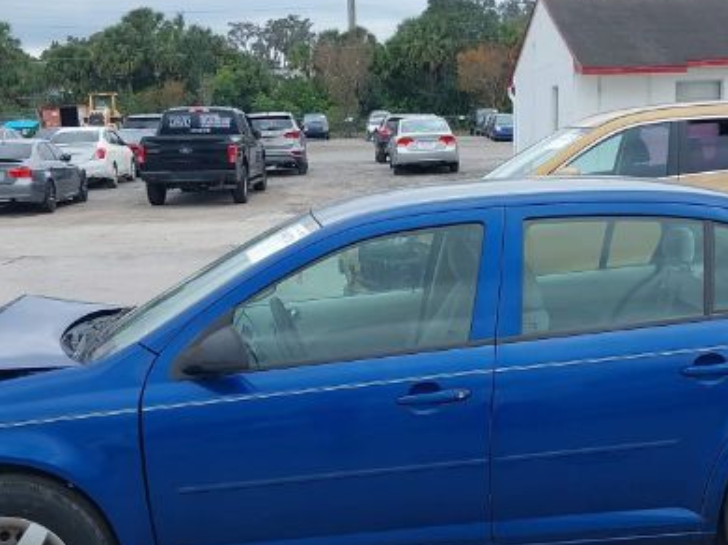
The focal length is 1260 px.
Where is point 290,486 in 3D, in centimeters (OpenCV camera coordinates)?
(-26, 75, 441)

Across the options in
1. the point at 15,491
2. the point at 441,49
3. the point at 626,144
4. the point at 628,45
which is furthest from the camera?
the point at 441,49

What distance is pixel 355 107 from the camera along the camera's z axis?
70877 mm

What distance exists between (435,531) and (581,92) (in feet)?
78.2

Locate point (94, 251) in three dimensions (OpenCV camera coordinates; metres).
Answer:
(-3.79, -0.29, 18.13)

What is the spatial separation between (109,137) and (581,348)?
95.1 ft

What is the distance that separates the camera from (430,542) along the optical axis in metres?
4.52

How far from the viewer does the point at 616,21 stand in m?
28.8

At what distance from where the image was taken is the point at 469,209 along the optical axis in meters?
4.69

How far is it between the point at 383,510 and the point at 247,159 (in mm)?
21933

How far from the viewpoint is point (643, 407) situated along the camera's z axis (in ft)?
14.7

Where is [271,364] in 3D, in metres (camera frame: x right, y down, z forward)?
(-0.33, 0.33, 4.49)

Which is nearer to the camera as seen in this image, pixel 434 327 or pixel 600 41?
pixel 434 327

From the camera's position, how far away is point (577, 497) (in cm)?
452

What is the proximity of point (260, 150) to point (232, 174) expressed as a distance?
3.50m

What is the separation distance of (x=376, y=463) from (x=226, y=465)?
1.71ft

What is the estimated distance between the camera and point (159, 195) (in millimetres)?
25876

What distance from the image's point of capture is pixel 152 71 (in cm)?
7189

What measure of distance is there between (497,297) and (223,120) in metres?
22.0

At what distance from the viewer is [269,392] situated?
4402mm

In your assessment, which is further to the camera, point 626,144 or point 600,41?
point 600,41

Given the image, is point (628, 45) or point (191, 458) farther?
point (628, 45)

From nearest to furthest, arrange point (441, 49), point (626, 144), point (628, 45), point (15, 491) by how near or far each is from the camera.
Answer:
point (15, 491), point (626, 144), point (628, 45), point (441, 49)
